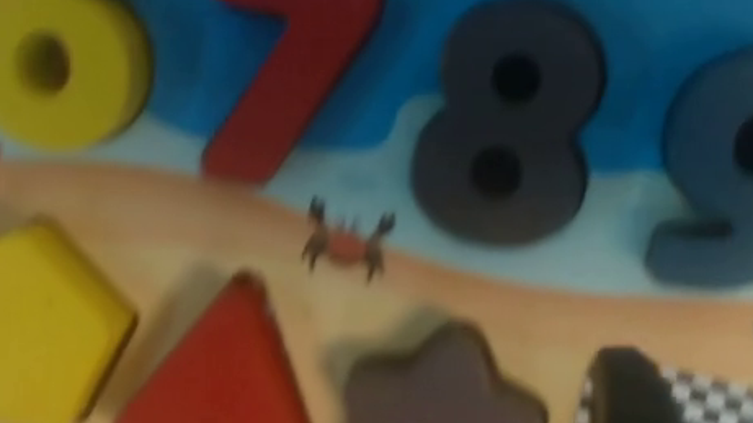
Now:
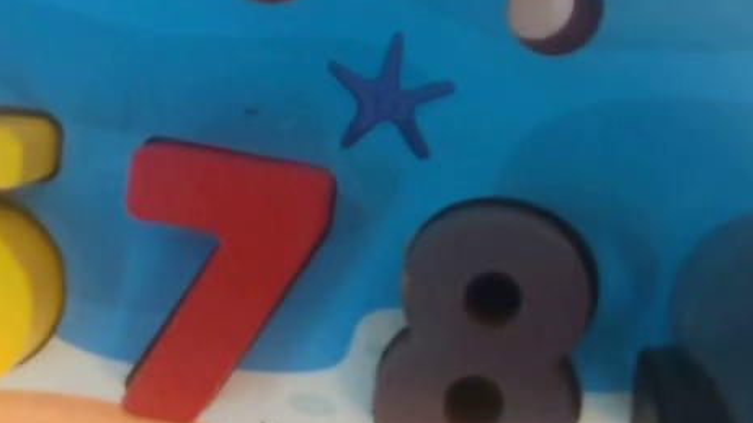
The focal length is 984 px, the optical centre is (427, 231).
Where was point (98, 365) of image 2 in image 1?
[180, 139]
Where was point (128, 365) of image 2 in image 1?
[204, 139]
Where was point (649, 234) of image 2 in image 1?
[653, 29]
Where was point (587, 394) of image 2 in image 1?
[593, 170]
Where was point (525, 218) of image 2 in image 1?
[546, 5]
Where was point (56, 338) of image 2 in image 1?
[145, 114]
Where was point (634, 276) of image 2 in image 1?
[639, 67]
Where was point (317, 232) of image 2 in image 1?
[369, 19]
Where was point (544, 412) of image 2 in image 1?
[557, 178]
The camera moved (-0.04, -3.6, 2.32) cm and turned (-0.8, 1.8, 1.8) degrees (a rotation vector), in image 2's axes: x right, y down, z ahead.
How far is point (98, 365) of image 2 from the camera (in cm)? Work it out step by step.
Match in image 1: (180, 139)
Lens distortion: small
Corrected for the turn = (180, 139) rotated by (0.8, -1.8, -1.8) degrees = (143, 133)
Shift in y = 133 − 365 = -232 px
Pixels from centre = 133 − 231 = -98 px
Depth = (focal length × move down − pixels from centre × move ahead) ÷ shift = (984 × (-3.6) − (-98) × 2.32) ÷ (-232) = (-3542.4 − (-227.36)) ÷ (-232) = -3315.04 ÷ (-232) = 14.3 cm
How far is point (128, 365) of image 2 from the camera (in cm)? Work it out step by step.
Match in image 1: (204, 139)
Lens distortion: small
Corrected for the turn = (204, 139) rotated by (0.8, -1.8, -1.8) degrees = (168, 132)
Shift in y = 132 − 365 = -233 px
Pixels from centre = 132 − 231 = -99 px
Depth = (focal length × move down − pixels from centre × move ahead) ÷ shift = (984 × (-3.6) − (-99) × 2.32) ÷ (-233) = (-3542.4 − (-229.68)) ÷ (-233) = -3312.72 ÷ (-233) = 14.2 cm
